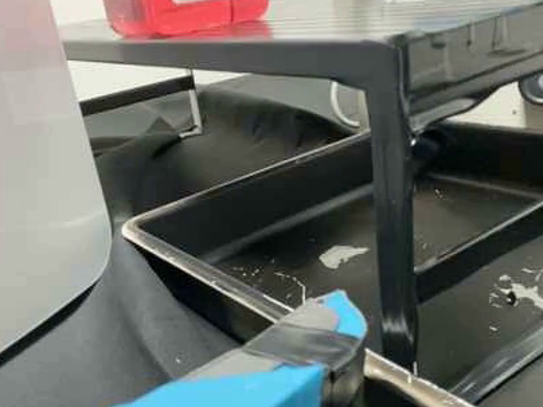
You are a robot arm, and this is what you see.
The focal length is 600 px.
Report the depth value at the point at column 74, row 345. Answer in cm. ~31.7 centimeters
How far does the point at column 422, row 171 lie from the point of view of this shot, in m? ~0.497 meters
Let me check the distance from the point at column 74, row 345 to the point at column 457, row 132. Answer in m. ~0.320 meters
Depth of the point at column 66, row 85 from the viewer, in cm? ~34.1 centimeters
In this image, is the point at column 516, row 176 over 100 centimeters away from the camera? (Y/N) N
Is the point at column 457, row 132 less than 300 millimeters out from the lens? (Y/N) N
